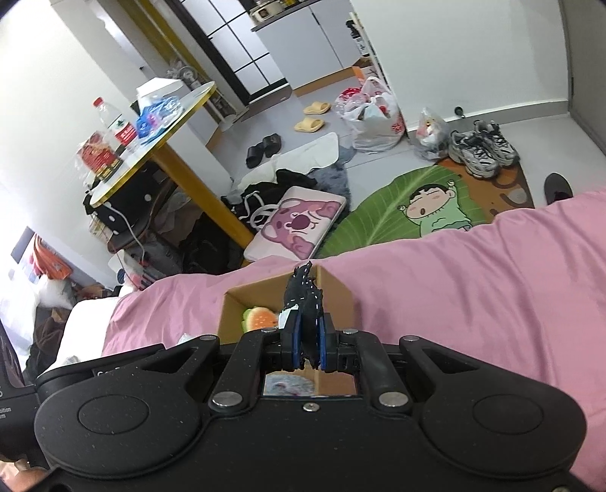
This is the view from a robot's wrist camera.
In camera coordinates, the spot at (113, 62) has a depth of 983 millimetres.
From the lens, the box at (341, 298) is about 329 millimetres away.
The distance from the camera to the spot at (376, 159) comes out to 1276 millimetres.
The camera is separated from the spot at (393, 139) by 1227 millimetres.
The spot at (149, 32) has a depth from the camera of 1959 millimetres.
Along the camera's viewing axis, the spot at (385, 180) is 1172 millimetres out.
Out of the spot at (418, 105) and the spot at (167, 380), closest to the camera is the spot at (167, 380).
